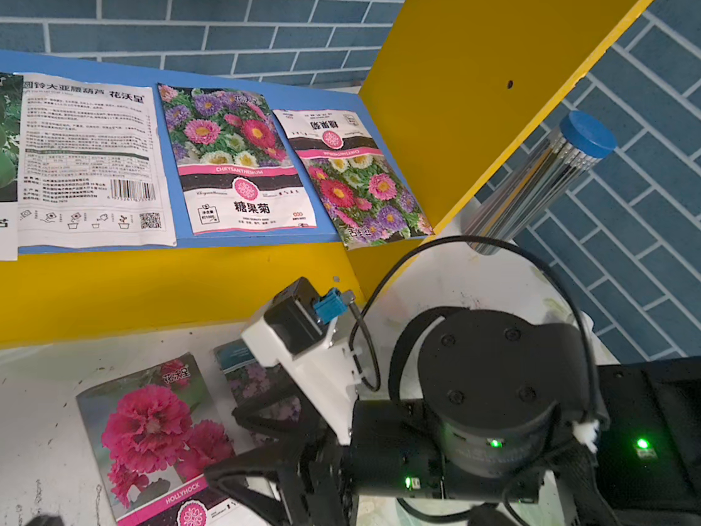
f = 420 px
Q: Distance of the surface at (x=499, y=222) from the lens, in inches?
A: 27.4in
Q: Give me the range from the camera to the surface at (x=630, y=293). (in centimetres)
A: 75.8cm
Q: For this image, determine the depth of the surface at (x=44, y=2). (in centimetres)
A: 42.6cm
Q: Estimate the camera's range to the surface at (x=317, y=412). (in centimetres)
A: 28.5cm
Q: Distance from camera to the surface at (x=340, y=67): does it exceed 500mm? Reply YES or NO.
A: YES
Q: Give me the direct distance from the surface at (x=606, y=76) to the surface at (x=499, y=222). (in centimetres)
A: 23.9cm
